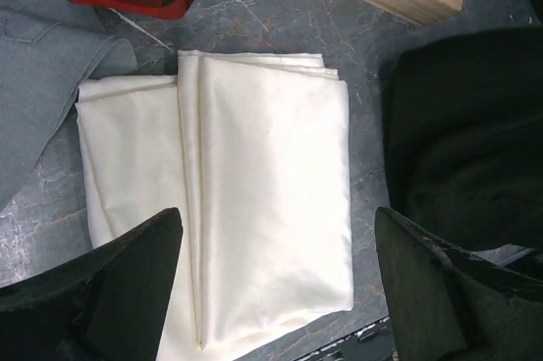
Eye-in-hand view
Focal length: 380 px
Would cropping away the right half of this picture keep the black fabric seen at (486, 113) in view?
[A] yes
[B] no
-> [B] no
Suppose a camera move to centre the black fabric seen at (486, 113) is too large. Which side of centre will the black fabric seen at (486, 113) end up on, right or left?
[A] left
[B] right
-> [A] left
